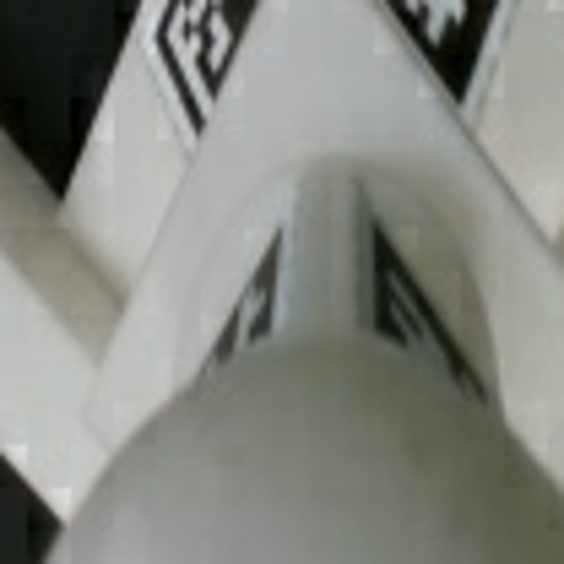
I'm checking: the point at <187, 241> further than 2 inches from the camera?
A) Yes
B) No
A
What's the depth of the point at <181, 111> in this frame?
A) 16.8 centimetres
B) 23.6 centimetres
A
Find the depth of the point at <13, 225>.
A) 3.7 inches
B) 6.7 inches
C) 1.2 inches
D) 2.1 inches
B
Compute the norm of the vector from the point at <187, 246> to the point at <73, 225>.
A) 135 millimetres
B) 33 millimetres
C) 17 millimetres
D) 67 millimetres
D
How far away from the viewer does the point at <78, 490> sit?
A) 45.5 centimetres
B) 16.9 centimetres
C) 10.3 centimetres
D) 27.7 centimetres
B
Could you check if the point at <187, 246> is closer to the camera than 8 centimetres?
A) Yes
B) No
B
